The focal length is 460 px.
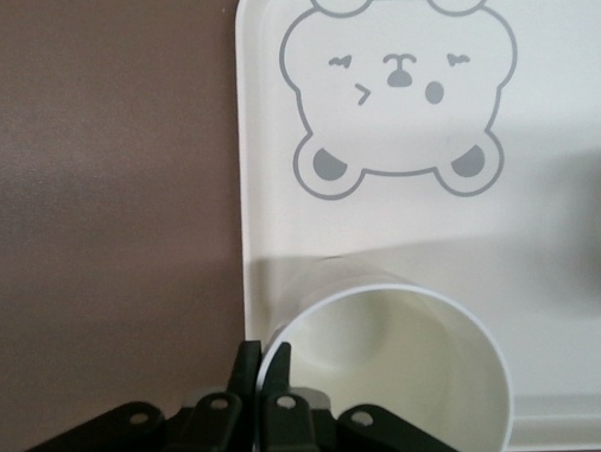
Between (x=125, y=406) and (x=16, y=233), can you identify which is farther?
(x=16, y=233)

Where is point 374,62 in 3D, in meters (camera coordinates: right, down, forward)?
(0.032, -0.071, 0.198)

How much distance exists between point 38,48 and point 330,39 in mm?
128

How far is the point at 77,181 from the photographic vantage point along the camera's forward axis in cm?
20.3

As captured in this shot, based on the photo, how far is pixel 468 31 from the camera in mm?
198

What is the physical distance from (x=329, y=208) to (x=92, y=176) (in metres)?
0.11

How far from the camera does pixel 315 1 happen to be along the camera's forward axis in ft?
0.63

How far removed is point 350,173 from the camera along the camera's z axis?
20.4cm

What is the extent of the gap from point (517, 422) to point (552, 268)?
75mm

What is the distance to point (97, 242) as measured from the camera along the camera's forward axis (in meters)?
0.21

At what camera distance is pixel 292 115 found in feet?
0.66

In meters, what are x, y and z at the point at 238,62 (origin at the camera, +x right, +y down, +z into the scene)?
(-0.026, -0.067, 0.186)

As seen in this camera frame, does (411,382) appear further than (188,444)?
Yes

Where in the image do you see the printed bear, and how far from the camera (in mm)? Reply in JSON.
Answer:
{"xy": [398, 88], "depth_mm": 200}

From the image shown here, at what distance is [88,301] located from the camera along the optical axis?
0.692ft

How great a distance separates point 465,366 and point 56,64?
8.26 inches

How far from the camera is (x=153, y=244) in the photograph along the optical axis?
0.683 feet
